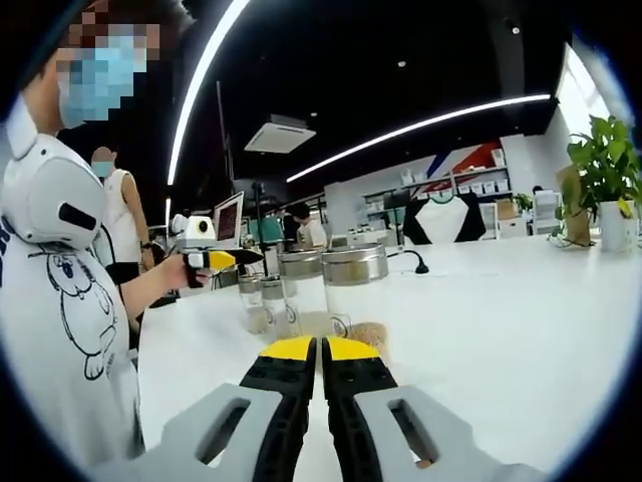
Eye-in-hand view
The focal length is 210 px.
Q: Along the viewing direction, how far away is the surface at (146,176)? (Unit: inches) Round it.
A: 131
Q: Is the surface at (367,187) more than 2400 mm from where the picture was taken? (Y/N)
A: Y.
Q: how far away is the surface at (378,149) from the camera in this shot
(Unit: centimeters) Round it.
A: 466
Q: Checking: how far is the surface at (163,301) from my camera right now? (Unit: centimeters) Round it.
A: 49
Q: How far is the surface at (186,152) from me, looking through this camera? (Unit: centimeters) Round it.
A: 307
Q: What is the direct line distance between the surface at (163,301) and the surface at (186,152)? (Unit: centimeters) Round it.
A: 369
